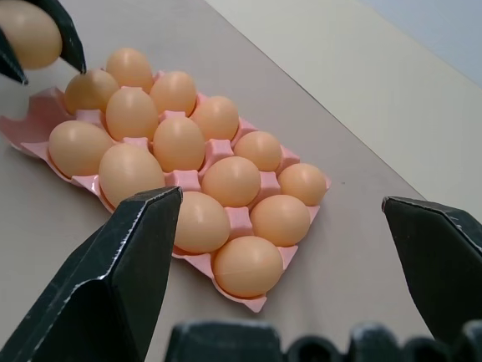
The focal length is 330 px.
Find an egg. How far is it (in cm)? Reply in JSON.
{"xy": [249, 264], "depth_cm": 20.1}
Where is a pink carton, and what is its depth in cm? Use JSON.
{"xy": [46, 106], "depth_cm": 24.3}
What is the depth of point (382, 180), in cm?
34.2
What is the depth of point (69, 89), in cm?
24.9
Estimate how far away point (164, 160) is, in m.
0.240
